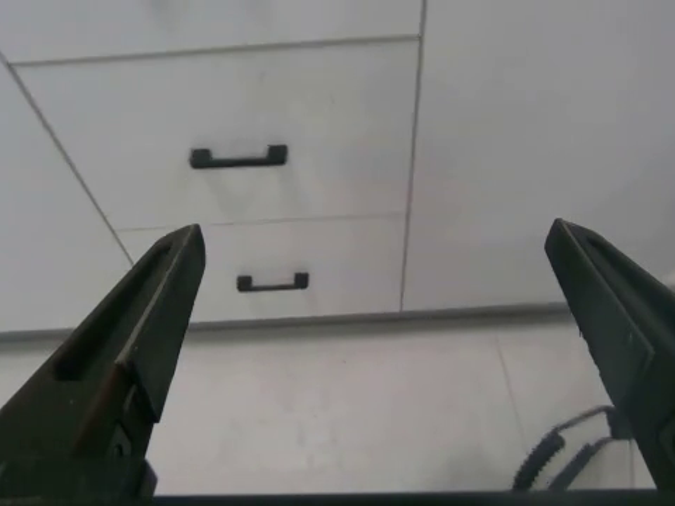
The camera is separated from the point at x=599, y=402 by 723 mm.
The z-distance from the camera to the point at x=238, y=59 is 415 mm.
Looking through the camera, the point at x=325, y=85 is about 434 mm away.
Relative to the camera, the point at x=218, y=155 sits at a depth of 491 mm.
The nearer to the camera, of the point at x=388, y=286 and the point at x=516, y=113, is the point at x=516, y=113.
